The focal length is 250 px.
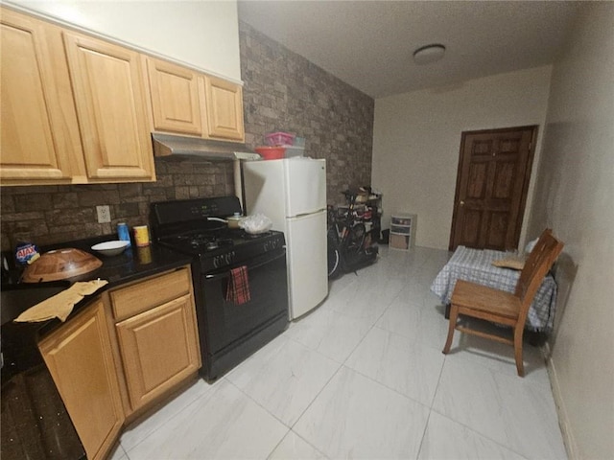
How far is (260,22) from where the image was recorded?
8.10 feet

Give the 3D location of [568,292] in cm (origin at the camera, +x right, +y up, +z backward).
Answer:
(168, -40, -164)

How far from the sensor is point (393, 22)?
2455 mm

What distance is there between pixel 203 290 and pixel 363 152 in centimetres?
404

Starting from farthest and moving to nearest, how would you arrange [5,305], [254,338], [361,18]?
[361,18] > [254,338] > [5,305]

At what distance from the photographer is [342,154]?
165 inches

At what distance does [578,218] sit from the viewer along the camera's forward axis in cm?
165

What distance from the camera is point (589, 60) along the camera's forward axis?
189 cm

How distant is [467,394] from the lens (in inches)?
63.1

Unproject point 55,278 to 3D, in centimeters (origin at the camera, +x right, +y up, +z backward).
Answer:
(-123, -24, -125)

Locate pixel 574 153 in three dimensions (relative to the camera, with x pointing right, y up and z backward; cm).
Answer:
(207, 59, -197)

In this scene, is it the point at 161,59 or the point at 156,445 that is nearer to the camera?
the point at 156,445

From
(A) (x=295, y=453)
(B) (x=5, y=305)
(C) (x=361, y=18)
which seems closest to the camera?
(B) (x=5, y=305)

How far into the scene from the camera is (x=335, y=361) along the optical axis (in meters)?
1.91

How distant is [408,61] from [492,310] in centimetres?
314

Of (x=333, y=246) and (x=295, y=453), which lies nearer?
(x=295, y=453)

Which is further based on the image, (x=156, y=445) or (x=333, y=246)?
(x=333, y=246)

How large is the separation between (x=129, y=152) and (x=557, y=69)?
4.66 m

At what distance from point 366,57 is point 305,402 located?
3692 mm

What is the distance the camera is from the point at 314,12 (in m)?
2.32

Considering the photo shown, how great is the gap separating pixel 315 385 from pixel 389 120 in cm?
463

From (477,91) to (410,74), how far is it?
1184mm

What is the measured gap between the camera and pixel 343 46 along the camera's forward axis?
114 inches
